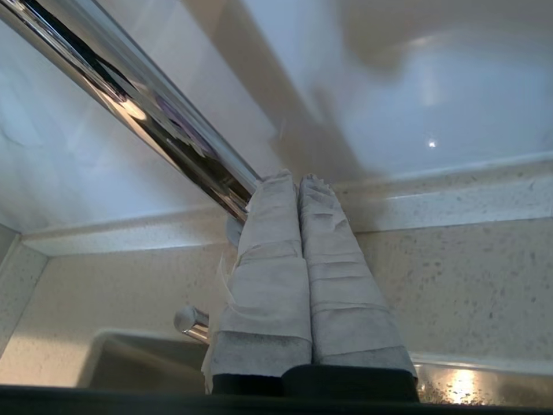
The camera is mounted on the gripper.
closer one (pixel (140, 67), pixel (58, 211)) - Pixel (140, 67)
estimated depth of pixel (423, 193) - 24.2 cm
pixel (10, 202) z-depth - 39.3 cm
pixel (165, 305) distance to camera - 35.2 cm
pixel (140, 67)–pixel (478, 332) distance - 22.4 cm
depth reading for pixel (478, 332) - 22.0 cm
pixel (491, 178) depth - 22.4 cm
